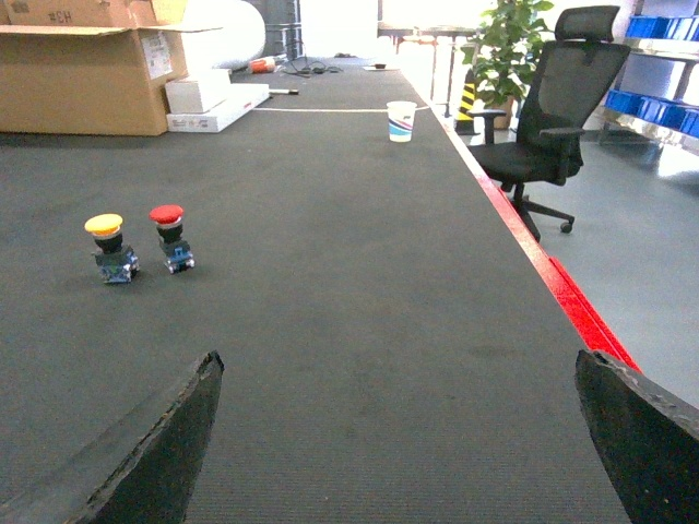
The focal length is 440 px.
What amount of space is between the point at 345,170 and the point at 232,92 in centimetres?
73.9

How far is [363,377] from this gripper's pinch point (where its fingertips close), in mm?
310

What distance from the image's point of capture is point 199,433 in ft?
0.290

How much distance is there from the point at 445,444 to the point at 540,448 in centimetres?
7.4

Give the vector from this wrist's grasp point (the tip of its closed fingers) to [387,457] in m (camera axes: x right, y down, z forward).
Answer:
(0.014, 0.119, 0.231)

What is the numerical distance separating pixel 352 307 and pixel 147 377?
21.7 centimetres

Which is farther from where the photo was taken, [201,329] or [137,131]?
[137,131]

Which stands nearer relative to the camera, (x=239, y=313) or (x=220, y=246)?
(x=239, y=313)

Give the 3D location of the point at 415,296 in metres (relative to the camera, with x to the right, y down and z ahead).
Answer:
(0.069, 0.030, 0.519)

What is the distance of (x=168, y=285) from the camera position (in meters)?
0.530

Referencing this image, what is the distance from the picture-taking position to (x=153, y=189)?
2.683 feet

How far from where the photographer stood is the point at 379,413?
368 millimetres

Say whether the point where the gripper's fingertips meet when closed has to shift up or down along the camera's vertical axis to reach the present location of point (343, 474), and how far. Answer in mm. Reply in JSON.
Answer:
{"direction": "down", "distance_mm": 126}

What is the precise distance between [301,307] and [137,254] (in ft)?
0.862

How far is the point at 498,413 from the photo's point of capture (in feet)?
1.207

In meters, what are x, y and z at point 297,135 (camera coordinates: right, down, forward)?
(-0.155, -0.356, 1.155)

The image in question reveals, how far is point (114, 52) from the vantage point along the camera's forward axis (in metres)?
1.032

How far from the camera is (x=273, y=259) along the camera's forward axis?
592 mm

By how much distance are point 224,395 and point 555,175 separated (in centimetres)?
217.0

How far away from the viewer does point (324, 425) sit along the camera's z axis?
1.168 ft

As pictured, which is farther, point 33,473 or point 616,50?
point 616,50

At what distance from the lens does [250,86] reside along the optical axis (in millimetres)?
1533

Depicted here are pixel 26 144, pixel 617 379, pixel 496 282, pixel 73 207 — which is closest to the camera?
pixel 617 379

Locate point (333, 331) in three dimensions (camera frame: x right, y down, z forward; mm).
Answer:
(-24, 63, 460)

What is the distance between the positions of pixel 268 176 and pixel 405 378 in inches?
23.87

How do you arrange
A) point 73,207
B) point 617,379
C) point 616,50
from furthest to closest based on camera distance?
point 616,50, point 73,207, point 617,379

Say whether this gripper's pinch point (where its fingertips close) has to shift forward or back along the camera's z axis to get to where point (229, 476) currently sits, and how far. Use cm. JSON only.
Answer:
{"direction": "forward", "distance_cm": 21.7}
